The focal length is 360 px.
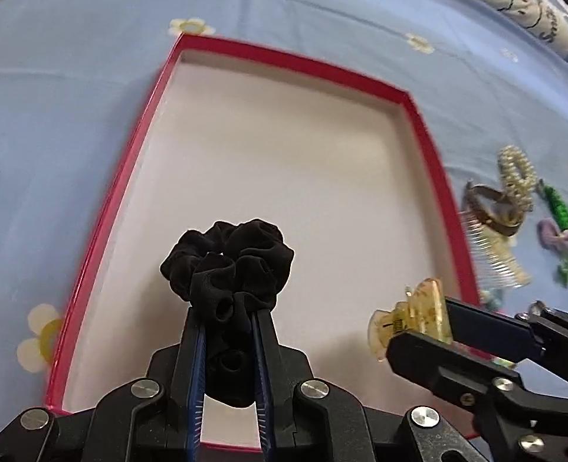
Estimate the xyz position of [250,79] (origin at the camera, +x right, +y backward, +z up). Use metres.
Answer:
(-0.025, -0.288, 0.128)

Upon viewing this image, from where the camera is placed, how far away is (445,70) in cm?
42.2

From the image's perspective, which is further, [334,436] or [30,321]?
[30,321]

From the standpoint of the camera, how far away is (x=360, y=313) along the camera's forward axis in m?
0.20

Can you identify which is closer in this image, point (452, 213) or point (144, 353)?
point (144, 353)

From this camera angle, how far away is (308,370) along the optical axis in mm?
91

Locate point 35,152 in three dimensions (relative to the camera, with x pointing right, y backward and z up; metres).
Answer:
(-0.159, -0.192, 0.052)

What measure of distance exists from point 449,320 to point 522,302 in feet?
0.49

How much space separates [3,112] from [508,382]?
32.9 centimetres

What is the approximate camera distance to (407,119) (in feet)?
1.01

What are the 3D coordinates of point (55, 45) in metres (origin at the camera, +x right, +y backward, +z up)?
(-0.202, -0.252, 0.172)

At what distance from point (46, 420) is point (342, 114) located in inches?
11.65

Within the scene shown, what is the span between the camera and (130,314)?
159 mm

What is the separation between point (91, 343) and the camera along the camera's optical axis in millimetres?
144

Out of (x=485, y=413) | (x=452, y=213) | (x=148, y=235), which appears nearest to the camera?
(x=485, y=413)

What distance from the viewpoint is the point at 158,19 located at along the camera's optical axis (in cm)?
30.8

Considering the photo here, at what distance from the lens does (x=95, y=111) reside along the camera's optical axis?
22.4 centimetres

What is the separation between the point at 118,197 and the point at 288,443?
0.15 meters

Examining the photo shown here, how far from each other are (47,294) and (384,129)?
11.19 inches

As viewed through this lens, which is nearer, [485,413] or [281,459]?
[281,459]

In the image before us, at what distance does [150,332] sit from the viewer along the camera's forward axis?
158 mm

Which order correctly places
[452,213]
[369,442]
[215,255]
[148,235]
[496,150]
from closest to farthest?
[369,442], [215,255], [148,235], [452,213], [496,150]

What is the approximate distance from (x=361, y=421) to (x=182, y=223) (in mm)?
153
